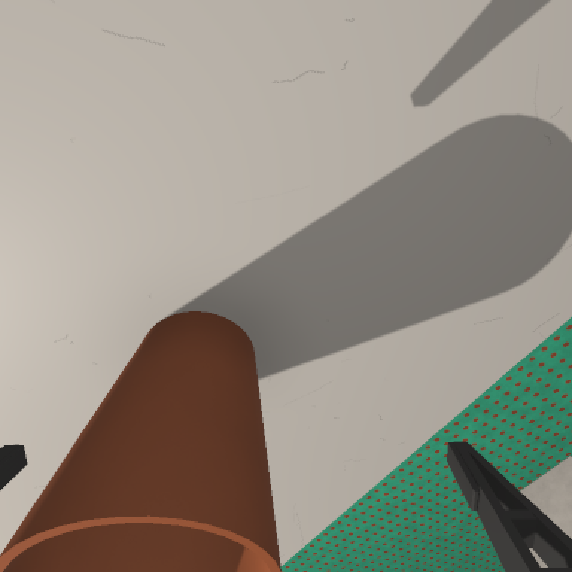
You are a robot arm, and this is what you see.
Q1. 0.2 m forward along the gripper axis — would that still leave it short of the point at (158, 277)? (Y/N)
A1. N.

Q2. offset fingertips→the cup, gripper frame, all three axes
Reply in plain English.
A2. Travel 0.025 m left, 0.013 m down and 0.012 m forward.

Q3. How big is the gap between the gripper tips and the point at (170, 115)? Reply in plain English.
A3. It measures 0.129 m.

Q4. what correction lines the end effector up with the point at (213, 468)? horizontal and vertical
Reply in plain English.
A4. About 0.012 m left and 0.018 m down.

